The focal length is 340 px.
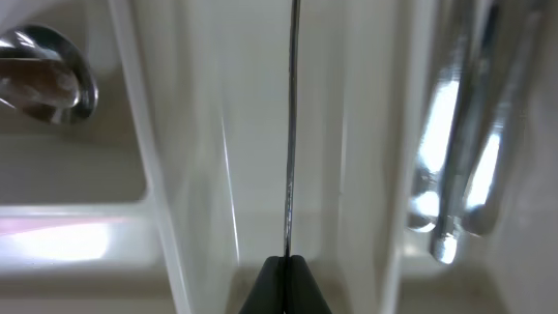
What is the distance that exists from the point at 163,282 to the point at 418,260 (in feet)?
0.47

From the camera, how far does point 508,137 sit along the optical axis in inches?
5.76

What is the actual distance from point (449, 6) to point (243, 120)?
0.313ft

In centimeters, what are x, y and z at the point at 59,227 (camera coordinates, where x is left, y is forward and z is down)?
(11.7, 18.1, 3.8)

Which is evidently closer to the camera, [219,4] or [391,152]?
[219,4]

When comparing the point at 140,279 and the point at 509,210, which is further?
the point at 140,279

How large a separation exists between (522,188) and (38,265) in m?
0.26

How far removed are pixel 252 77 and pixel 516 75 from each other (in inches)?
4.35

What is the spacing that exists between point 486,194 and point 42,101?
0.20 meters

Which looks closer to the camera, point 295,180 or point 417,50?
point 417,50

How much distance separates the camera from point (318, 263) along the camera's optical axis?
18.3cm

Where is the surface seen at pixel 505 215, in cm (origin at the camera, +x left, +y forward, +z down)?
(-11.1, 16.1, 2.8)

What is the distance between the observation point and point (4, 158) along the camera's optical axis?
0.485 ft

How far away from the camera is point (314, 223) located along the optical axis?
17.2 cm

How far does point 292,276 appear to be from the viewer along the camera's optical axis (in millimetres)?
79

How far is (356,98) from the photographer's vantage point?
0.14 metres

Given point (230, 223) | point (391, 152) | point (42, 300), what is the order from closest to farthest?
point (391, 152) → point (230, 223) → point (42, 300)

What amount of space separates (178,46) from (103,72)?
37 mm

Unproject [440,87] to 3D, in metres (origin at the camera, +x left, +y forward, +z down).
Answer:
(-0.069, 0.140, -0.029)

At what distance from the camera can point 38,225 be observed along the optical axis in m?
0.18

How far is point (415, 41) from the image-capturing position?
0.13 m

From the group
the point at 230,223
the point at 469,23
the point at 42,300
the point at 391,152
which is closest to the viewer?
the point at 469,23

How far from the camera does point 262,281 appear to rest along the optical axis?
7.6cm
